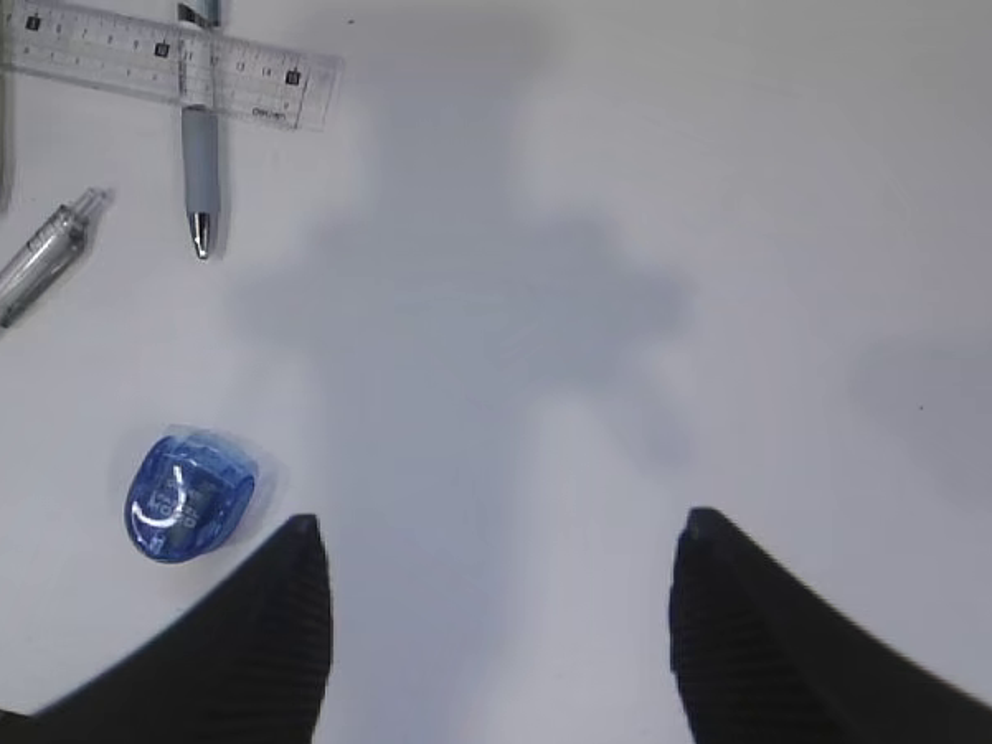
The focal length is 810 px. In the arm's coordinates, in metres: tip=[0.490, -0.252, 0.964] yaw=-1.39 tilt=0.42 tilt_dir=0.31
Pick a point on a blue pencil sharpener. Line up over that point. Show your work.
Blue pencil sharpener: at (193, 485)
Going straight down, the gripper lands at: (512, 427)
Error right in the image ≈ -0.109 m
Error up in the image ≈ -0.019 m
Image right, in the arm's axes = (cos(yaw), sin(yaw)) = (cos(-1.39), sin(-1.39)) = (0.180, -0.984)
Image up, in the arm's axes = (-sin(yaw), cos(yaw)) = (0.984, 0.180)
Move = error right × image right + error up × image up = -0.109 × (0.180, -0.984) + (-0.019) × (0.984, 0.180) = (-0.038, 0.104) m
Target = tip + move = (0.490, -0.252) + (-0.038, 0.104) = (0.452, -0.148) m
Length of the move = √((-0.038)² + 0.104²) = 0.111 m
Lined up already (within 0.02 m)? 0.111 ≥ 0.02, so no
